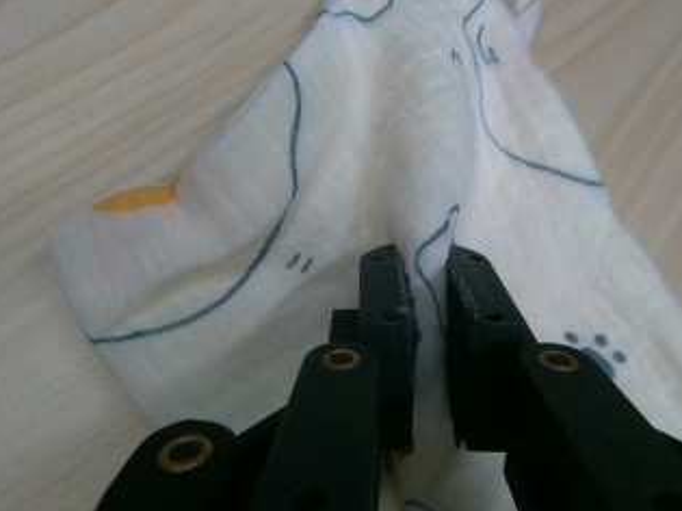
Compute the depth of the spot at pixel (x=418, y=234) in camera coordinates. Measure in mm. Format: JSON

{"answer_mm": 86}

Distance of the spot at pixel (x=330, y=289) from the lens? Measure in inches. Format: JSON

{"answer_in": 3.5}

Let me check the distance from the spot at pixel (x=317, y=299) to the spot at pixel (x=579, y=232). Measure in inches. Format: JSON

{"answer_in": 2.4}

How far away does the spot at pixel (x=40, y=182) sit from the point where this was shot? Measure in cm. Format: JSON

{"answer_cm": 12.0}

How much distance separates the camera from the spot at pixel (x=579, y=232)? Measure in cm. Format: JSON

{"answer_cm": 10.2}

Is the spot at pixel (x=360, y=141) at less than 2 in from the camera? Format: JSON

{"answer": false}

